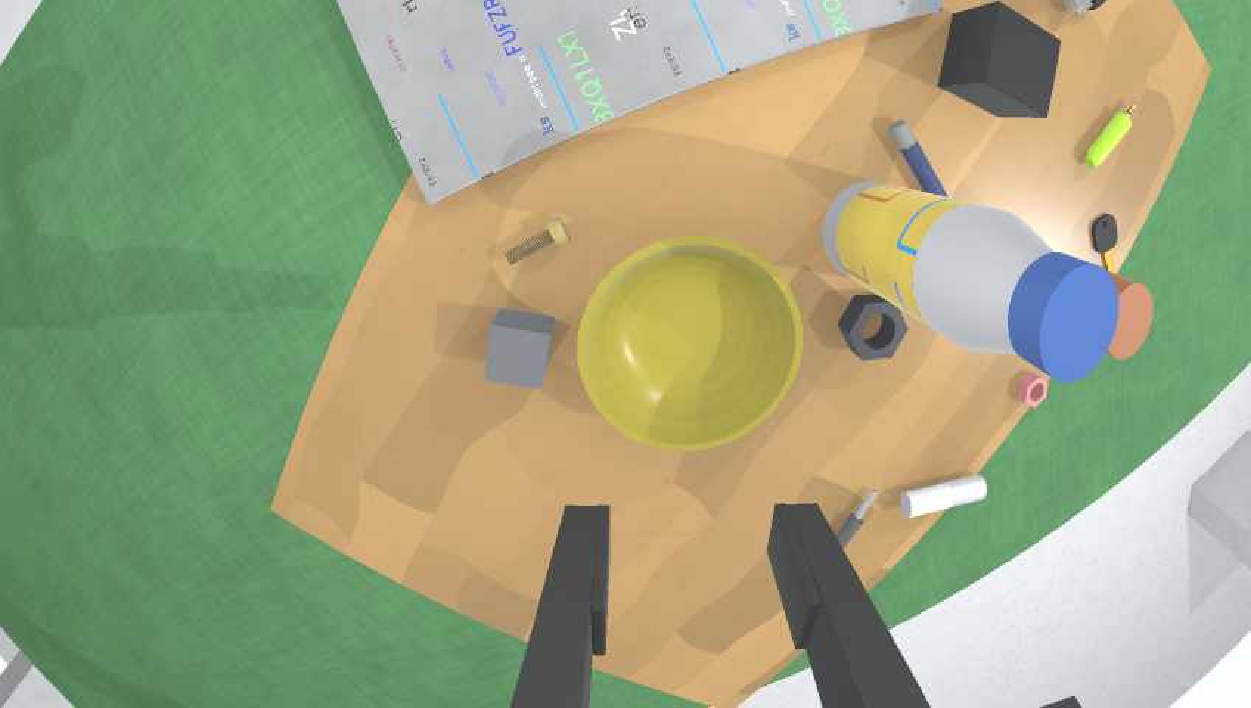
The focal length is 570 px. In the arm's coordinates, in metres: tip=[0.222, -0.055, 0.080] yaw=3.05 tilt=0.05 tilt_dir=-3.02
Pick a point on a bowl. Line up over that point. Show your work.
Bowl: pixel (689, 342)
Where the gripper would land: (646, 332)
Gap right in the image ≈ 0.018 m
Gap up in the image ≈ -0.005 m
Image right, in the arm's axes = (cos(yaw), sin(yaw)) = (cos(3.05), sin(3.05)) = (-0.996, 0.091)
Image up, in the arm's axes = (-sin(yaw), cos(yaw)) = (-0.091, -0.996)
Move = gap right × image right + gap up × image up = 0.018 × (-0.996, 0.091) + (-0.005) × (-0.091, -0.996) = (-0.017, 0.007) m
New position = tip + move = (0.222, -0.055) + (-0.017, 0.007) = (0.205, -0.048) m
Distance to move = √((-0.017)² + 0.007²) = 0.018 m
Lined up before the move (within 0.02 m)? 0.018 < 0.02, so yes
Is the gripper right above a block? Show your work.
Block: pixel (518, 348)
Where the gripper would land: (646, 332)
Gap right in the image ≈ -0.050 m
Gap up in the image ≈ 0.000 m
Image right, in the arm's axes = (cos(yaw), sin(yaw)) = (cos(3.05), sin(3.05)) = (-0.996, 0.091)
Image up, in the arm's axes = (-sin(yaw), cos(yaw)) = (-0.091, -0.996)
Move = gap right × image right + gap up × image up = -0.050 × (-0.996, 0.091) + 0.000 × (-0.091, -0.996) = (0.050, -0.005) m
New position = tip + move = (0.222, -0.055) + (0.050, -0.005) = (0.272, -0.060) m
Distance to move = √(0.050² + (-0.005)²) = 0.050 m
Lined up (within 0.02 m)? 0.050 ≥ 0.02, so no
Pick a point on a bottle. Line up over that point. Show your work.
Bottle: pixel (974, 276)
Where the gripper would land: (646, 332)
Gap right in the image ≈ 0.078 m
Gap up in the image ≈ 0.048 m
Image right, in the arm's axes = (cos(yaw), sin(yaw)) = (cos(3.05), sin(3.05)) = (-0.996, 0.091)
Image up, in the arm's axes = (-sin(yaw), cos(yaw)) = (-0.091, -0.996)
Move = gap right × image right + gap up × image up = 0.078 × (-0.996, 0.091) + 0.048 × (-0.091, -0.996) = (-0.082, -0.041) m
New position = tip + move = (0.222, -0.055) + (-0.082, -0.041) = (0.140, -0.096) m
Distance to move = √((-0.082)² + (-0.041)²) = 0.092 m
Lined up before the move (within 0.02 m)? 0.092 ≥ 0.02, so no
